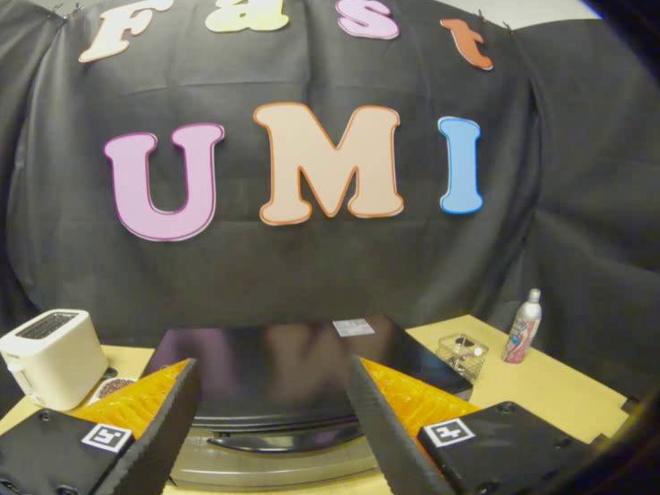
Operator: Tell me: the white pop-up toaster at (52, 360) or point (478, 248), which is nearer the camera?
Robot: The white pop-up toaster at (52, 360)
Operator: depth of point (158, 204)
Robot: 57.3 centimetres
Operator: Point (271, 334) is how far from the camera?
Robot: 39.2 centimetres
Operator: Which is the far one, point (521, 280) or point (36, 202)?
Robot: Point (521, 280)
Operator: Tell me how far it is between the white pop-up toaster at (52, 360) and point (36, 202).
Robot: 51.5 centimetres
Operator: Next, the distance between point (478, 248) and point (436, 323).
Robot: 28.8 centimetres
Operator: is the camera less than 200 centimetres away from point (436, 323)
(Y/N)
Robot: Y
